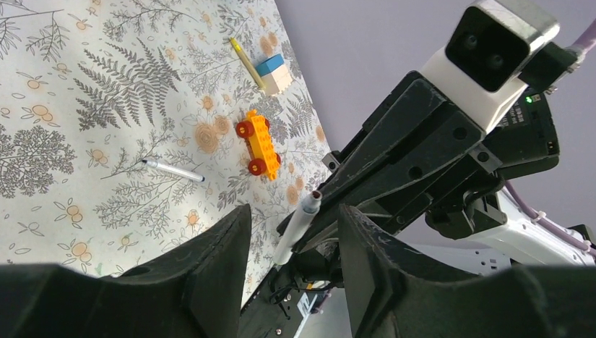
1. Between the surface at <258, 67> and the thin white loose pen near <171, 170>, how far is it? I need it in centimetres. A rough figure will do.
approx. 28 cm
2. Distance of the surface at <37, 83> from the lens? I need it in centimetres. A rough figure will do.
approx. 29 cm
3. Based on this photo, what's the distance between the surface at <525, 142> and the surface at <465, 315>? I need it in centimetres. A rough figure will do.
approx. 24 cm
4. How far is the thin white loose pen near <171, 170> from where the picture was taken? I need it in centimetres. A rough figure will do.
approx. 38 cm
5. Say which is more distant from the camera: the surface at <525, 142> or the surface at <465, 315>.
the surface at <525, 142>
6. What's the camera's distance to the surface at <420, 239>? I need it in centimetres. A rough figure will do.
approx. 81 cm
